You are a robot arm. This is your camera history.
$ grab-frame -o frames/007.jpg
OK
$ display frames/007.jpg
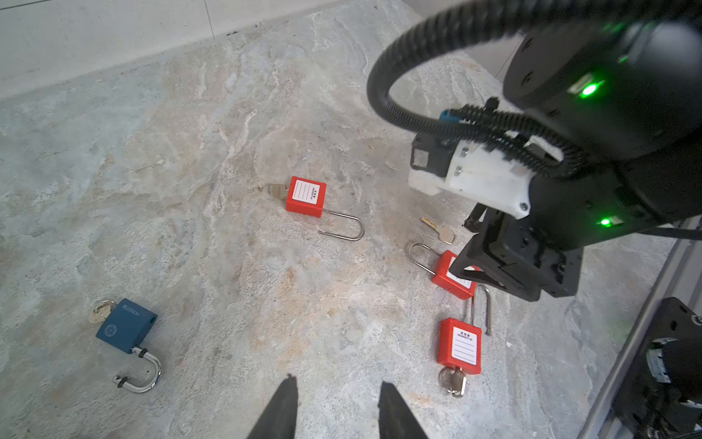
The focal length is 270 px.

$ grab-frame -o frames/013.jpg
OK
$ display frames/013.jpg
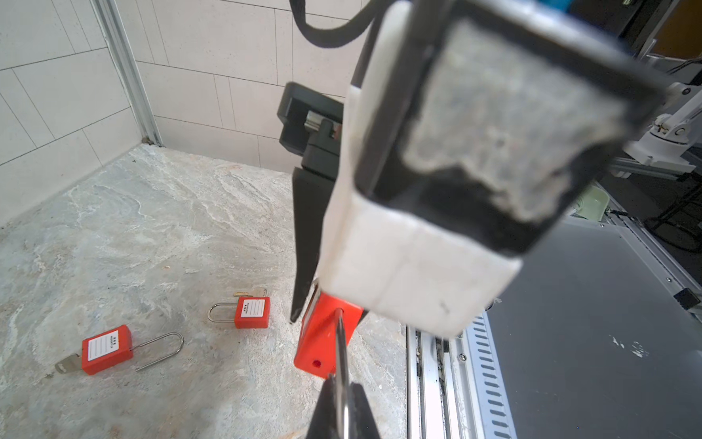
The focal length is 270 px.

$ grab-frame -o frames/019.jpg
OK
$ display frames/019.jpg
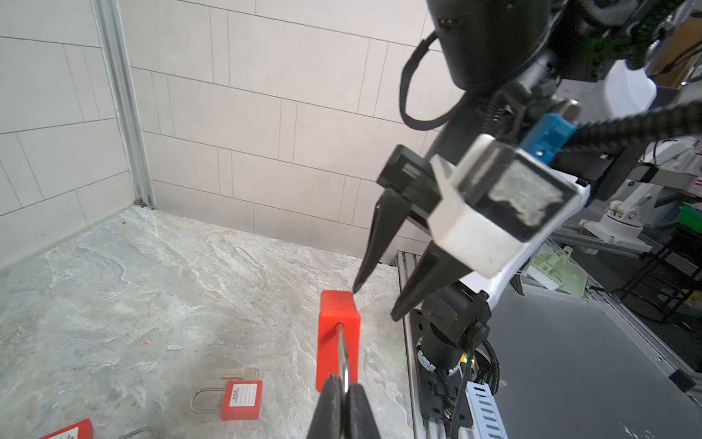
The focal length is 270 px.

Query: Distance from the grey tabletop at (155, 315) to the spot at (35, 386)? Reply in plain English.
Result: Estimated: 14.5cm.
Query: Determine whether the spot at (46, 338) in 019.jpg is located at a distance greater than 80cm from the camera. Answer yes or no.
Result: no
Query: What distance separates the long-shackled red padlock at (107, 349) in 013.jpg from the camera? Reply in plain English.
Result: It's about 30.1cm away.
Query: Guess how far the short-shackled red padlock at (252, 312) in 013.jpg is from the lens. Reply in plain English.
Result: Its depth is about 36.7cm.
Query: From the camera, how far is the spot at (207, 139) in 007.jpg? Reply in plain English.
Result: Depth: 36.5cm.
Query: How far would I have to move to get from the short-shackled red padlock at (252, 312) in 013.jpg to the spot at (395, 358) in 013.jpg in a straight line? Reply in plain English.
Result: Around 21.4cm, point to point.
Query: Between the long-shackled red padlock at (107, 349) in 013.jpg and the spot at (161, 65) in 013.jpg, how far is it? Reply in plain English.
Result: It comes to 63.1cm.
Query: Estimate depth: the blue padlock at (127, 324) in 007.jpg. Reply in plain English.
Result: 23.4cm, roughly.
